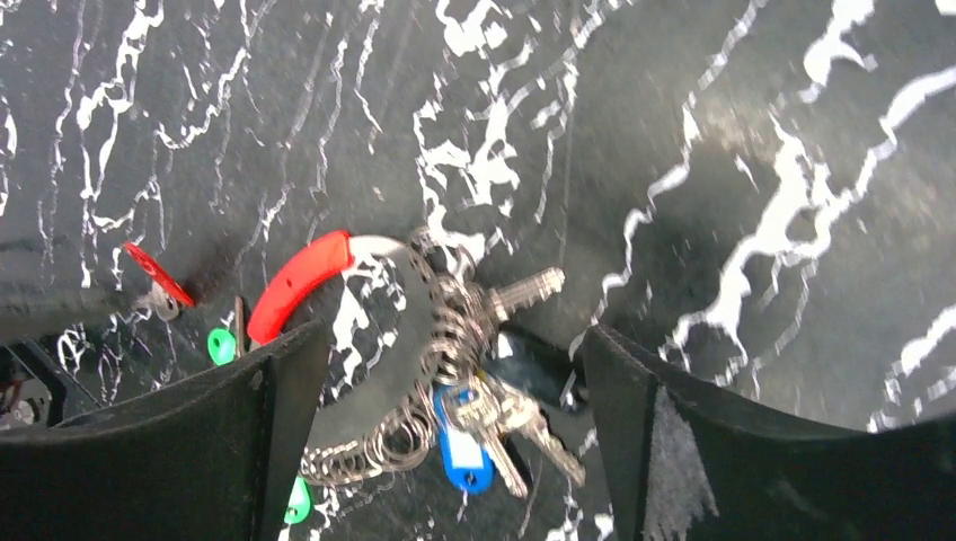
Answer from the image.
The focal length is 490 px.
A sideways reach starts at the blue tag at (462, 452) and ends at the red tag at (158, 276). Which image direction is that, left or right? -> left
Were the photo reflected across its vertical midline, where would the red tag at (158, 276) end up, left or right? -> right
